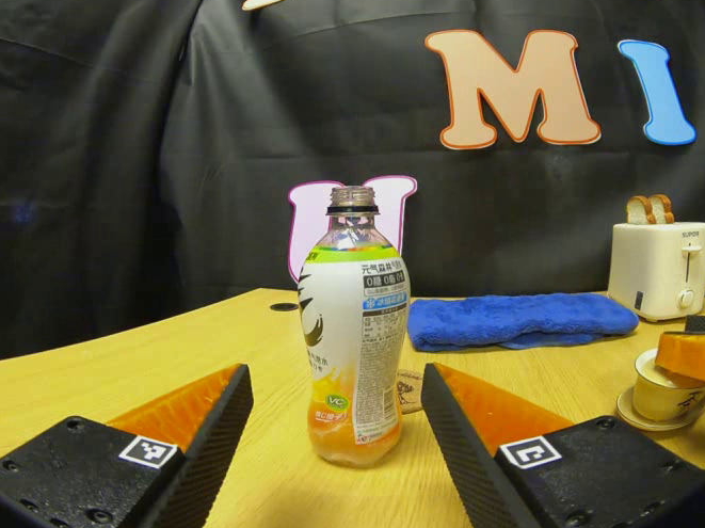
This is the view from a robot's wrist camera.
How wide is the bottle, for grasping purposes? Roughly is fine. Spell it out. Fifty-one millimetres.
Tell me the distance between the camera and the bottle. Roughly is fine. Spell it out. One hundred fifty-two millimetres.
